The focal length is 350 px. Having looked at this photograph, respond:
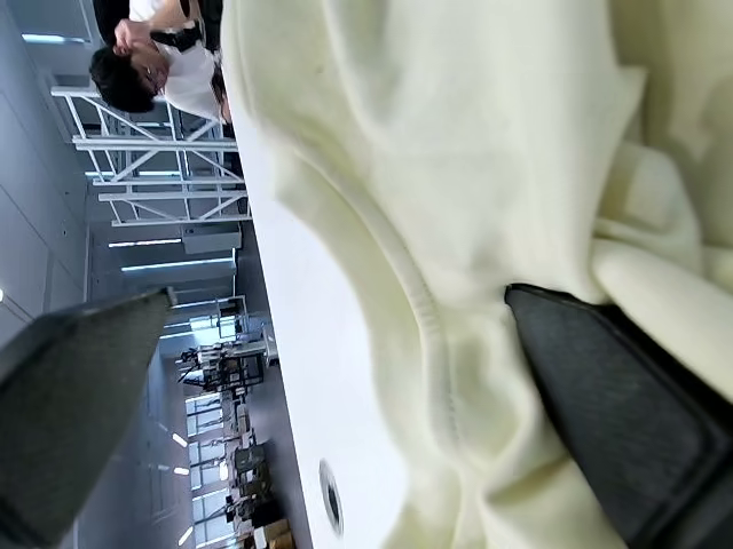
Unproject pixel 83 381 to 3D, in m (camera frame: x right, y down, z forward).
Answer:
(-0.049, 0.016, 0.061)

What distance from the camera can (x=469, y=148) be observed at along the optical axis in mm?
88

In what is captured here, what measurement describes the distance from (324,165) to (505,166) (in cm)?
5.3

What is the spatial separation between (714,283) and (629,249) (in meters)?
0.013

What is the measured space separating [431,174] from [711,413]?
3.19 inches

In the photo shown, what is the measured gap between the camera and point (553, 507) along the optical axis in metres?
0.072

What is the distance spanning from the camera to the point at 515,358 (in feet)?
0.260

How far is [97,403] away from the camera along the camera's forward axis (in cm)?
6.5

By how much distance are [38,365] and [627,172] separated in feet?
0.330

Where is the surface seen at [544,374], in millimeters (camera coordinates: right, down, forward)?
(37, 17, 70)

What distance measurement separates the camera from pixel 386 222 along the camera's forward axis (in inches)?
4.29

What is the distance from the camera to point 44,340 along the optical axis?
0.178ft

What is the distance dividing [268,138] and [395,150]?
5.0 cm

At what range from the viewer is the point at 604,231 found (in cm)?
6.6

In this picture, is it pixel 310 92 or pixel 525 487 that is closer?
pixel 525 487

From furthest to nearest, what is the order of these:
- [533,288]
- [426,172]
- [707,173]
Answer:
[426,172] > [533,288] > [707,173]

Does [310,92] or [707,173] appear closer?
[707,173]

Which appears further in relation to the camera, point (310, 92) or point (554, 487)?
point (310, 92)

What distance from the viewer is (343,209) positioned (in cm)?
10.9

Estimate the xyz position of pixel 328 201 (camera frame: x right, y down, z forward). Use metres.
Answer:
(-0.011, -0.028, 0.110)

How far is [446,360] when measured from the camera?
9.9cm

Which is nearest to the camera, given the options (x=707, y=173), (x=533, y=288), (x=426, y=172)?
(x=707, y=173)

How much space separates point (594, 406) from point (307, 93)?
0.401ft
